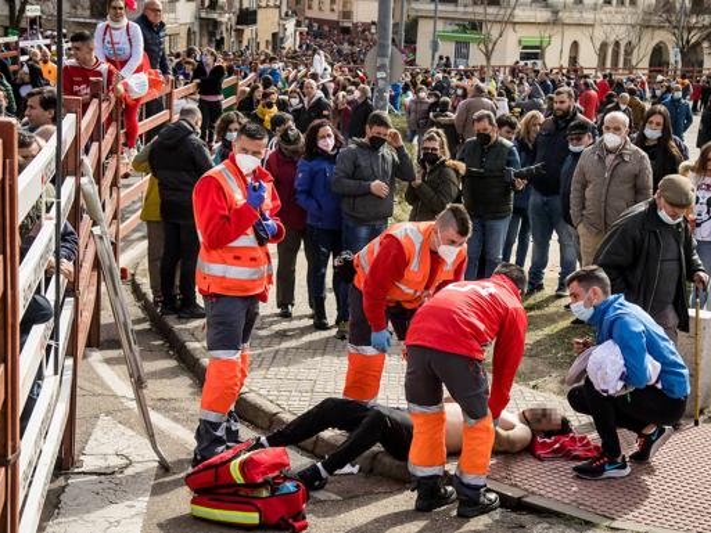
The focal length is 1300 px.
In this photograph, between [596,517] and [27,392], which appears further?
[596,517]

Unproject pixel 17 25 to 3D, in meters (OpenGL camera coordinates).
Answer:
(-12.54, 8.94, -48.16)

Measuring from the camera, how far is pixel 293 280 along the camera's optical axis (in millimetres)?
12061

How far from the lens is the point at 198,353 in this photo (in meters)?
10.4

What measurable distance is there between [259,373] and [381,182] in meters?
2.19

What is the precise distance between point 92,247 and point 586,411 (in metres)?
3.51

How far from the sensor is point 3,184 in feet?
13.5

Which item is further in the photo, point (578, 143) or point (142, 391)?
point (578, 143)

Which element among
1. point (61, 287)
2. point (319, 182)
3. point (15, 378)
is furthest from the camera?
point (319, 182)

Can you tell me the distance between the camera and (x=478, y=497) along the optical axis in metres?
7.53

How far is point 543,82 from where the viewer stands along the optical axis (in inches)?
1544

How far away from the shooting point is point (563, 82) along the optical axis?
39157 mm

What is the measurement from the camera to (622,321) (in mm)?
7730

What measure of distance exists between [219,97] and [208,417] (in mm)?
12574

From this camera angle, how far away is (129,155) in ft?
45.7

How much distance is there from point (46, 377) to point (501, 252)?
734 cm

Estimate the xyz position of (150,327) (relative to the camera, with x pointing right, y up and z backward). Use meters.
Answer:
(-1.85, -0.55, -11.71)

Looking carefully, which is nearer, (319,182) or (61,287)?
(61,287)

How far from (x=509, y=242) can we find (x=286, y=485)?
23.7ft

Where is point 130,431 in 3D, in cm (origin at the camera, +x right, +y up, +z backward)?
(-151, -111, -871)

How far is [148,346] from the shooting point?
11065 millimetres

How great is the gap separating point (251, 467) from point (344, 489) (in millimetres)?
881

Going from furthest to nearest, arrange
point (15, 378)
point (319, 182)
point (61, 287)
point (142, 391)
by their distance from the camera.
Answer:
point (319, 182) > point (142, 391) > point (61, 287) > point (15, 378)
